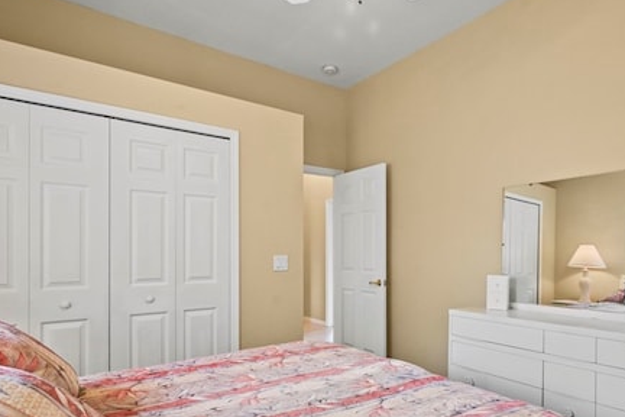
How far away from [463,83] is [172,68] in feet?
8.01

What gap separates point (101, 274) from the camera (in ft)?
9.29

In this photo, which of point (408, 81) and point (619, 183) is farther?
point (408, 81)

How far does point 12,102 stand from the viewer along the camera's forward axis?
2697 millimetres

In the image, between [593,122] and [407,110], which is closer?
[593,122]

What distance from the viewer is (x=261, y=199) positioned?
3477 mm

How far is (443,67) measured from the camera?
348 centimetres

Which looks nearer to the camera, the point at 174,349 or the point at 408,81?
the point at 174,349

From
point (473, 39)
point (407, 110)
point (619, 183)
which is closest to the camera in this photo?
point (619, 183)

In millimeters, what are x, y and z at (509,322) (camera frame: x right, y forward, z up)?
(1200, 2283, -687)

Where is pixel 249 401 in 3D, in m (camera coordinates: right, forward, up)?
(-0.22, 1.42, -0.69)

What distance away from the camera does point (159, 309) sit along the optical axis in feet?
9.87

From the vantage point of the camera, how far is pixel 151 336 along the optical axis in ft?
9.69

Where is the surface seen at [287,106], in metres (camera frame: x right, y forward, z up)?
(-0.23, 4.23, 1.01)

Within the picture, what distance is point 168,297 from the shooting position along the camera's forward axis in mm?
3042

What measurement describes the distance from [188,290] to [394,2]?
8.53 feet

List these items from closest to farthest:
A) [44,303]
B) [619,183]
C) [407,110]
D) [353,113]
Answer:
[619,183]
[44,303]
[407,110]
[353,113]

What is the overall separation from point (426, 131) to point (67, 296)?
2.99 meters

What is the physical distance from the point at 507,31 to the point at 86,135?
3.02m

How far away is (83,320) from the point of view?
275 centimetres

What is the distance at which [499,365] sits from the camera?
2.30m

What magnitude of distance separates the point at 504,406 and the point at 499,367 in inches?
46.9

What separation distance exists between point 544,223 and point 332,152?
2408mm
